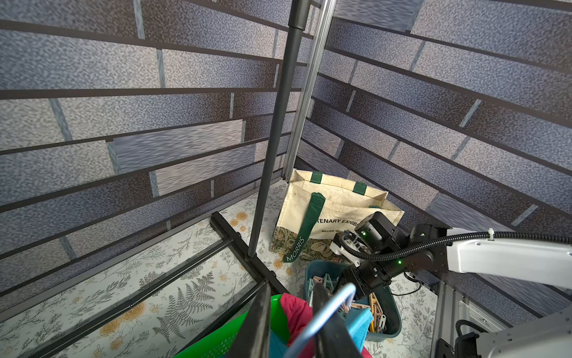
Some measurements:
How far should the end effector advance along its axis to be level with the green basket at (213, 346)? 129 mm
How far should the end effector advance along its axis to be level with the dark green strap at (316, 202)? 388 mm
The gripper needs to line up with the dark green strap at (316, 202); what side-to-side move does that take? 74 mm to the right
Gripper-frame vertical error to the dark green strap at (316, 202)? 207 mm down
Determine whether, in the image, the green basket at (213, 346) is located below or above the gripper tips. Below
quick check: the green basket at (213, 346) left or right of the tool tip Left
